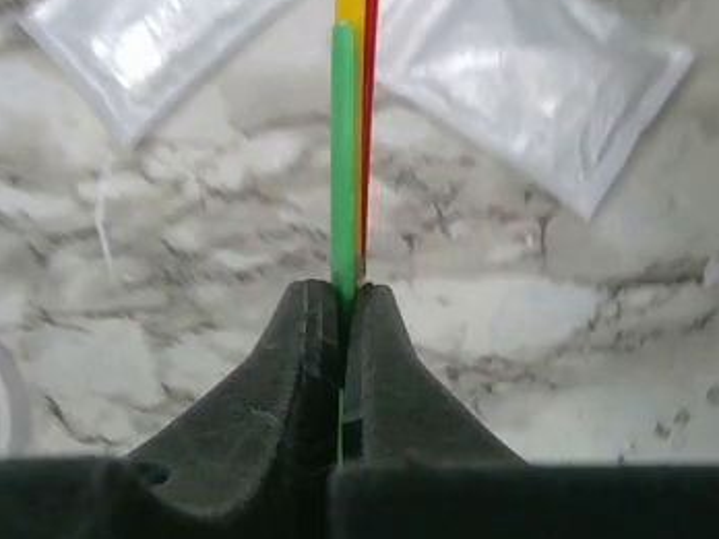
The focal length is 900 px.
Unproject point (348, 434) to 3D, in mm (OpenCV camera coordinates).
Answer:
(-1, 16, 88)

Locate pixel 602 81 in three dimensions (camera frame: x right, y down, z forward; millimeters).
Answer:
(73, -57, 265)

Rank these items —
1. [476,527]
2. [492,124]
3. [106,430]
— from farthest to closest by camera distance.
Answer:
[106,430]
[492,124]
[476,527]

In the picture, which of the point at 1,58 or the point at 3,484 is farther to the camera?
the point at 1,58

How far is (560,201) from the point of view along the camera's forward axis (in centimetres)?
27.2

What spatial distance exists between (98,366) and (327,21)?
0.440ft

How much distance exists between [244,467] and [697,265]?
0.222 m

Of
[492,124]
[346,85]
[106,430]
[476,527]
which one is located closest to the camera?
[476,527]

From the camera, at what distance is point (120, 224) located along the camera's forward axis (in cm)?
29.5

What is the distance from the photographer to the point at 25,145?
0.299 meters

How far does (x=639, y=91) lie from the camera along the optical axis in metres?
0.265

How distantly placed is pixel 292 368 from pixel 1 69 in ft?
0.786

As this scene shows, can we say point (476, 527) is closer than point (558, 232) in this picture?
Yes

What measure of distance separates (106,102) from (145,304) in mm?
68

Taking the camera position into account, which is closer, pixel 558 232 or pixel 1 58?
pixel 558 232

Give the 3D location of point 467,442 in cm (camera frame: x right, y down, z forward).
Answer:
(1.0, 1.6, 8.4)

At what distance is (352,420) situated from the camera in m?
0.091

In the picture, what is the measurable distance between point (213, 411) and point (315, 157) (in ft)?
0.648

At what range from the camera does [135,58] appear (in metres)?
0.291

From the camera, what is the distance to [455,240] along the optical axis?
27.9 cm

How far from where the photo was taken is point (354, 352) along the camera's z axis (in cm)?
11.1

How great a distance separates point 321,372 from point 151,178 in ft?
0.663

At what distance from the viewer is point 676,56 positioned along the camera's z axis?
264 mm
